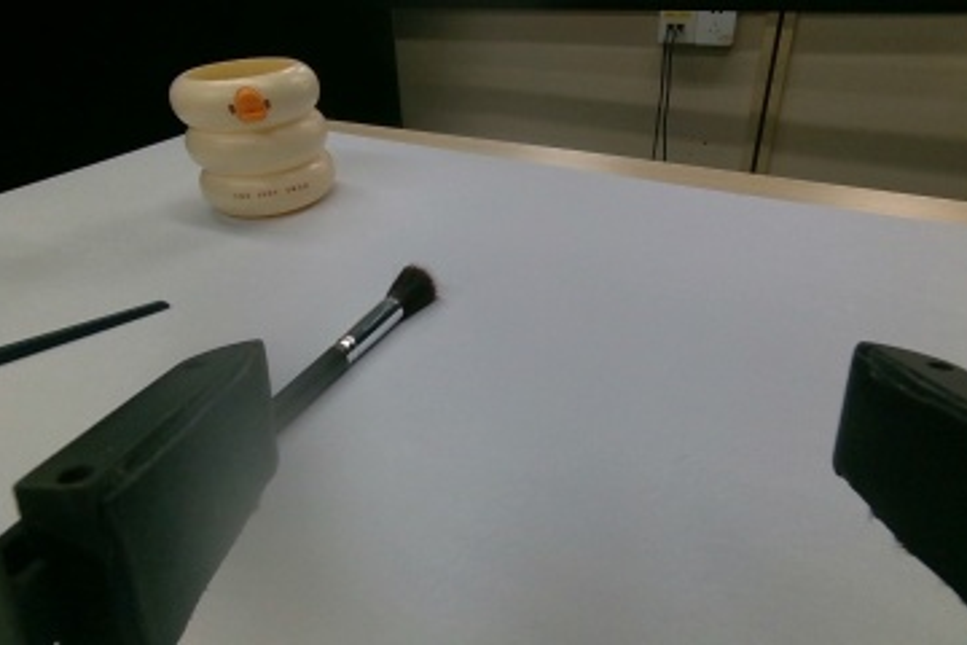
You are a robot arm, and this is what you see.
What's the actual width across the cream ringed ceramic pen holder at (243, 100)?

0.095 m, roughly.

